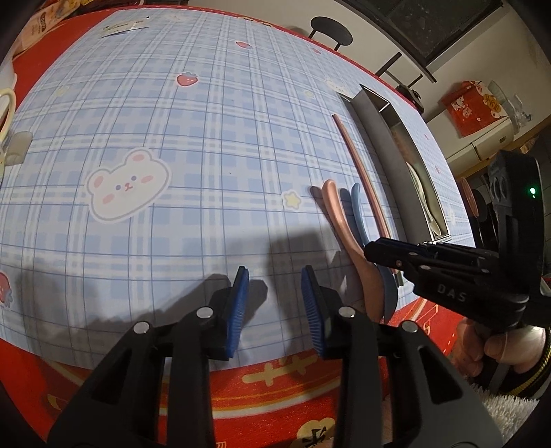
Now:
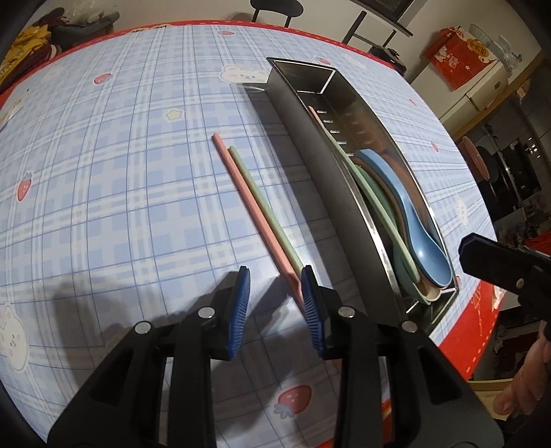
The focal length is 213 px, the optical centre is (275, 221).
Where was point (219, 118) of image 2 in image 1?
[333, 108]
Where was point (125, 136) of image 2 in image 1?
[284, 93]
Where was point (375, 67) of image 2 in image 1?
[403, 104]
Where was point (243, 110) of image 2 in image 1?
[343, 109]
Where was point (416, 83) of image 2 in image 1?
[430, 124]
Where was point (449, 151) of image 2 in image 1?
[447, 177]
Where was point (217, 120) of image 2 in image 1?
[332, 109]
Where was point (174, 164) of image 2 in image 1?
[318, 121]
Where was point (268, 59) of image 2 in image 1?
[360, 85]
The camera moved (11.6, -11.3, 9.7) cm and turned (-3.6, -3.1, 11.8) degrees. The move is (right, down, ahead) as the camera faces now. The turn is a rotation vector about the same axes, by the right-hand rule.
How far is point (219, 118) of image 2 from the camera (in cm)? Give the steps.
In image 1: (333, 108)
Lens distortion: too large to triangulate
Estimated depth ≈ 17.1 cm
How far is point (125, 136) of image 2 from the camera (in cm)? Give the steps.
In image 1: (284, 93)
Lens distortion: too large to triangulate
Estimated depth ≈ 13.6 cm
